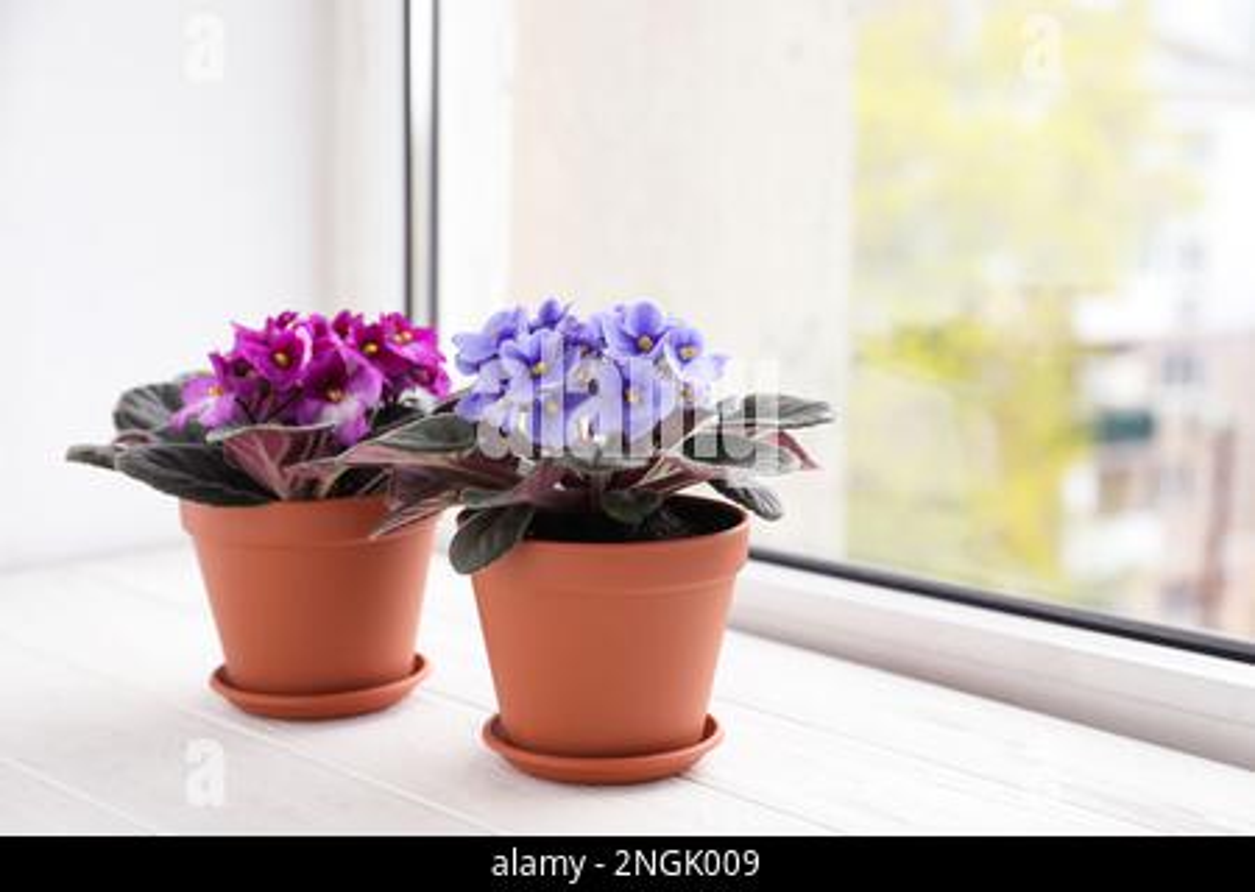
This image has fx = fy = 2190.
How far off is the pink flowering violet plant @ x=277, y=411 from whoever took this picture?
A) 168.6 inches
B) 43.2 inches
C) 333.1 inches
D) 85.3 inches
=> B) 43.2 inches
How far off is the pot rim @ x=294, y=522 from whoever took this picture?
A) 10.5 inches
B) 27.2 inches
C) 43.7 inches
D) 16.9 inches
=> C) 43.7 inches
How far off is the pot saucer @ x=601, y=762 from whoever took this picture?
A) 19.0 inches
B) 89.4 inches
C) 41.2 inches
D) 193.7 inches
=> C) 41.2 inches
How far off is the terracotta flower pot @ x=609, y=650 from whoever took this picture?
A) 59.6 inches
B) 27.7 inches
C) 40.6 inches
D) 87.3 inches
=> C) 40.6 inches
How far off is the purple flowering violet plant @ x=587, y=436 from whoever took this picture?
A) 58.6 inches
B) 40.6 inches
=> B) 40.6 inches
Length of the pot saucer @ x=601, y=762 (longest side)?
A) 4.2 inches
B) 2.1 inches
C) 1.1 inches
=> A) 4.2 inches
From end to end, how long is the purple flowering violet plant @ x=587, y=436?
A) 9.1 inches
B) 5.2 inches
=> A) 9.1 inches
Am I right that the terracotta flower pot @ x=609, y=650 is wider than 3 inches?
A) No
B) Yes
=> B) Yes
